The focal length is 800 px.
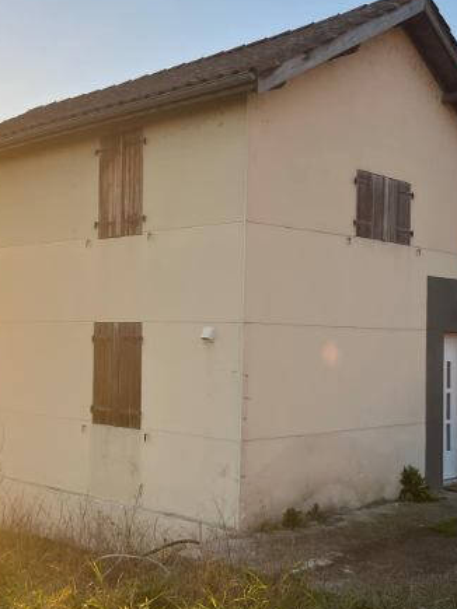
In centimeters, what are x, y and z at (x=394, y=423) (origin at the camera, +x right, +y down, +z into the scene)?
(216, 155, 1055)

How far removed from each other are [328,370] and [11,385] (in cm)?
486

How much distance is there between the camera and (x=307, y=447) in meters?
9.19

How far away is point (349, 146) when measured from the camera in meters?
10.0

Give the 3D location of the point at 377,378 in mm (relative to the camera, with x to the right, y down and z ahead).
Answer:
(1898, 946, 10322)

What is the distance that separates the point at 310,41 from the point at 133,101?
2.09m

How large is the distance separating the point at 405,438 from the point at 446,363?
68.1 inches

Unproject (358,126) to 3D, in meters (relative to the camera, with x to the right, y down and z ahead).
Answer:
(1.61, -2.22, 10.14)

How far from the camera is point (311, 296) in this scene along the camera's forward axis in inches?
368

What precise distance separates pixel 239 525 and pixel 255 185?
3588 mm

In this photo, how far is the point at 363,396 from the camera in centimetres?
1008

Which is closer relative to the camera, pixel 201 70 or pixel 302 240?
pixel 302 240

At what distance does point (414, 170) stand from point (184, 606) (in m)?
7.29

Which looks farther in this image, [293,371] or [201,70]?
[201,70]

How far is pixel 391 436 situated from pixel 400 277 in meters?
2.09

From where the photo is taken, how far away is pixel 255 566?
23.7 ft

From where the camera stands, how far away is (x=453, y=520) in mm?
9369

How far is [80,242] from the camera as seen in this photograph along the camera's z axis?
10.6 m

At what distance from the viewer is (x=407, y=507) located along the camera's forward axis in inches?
395

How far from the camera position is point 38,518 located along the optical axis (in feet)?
35.4
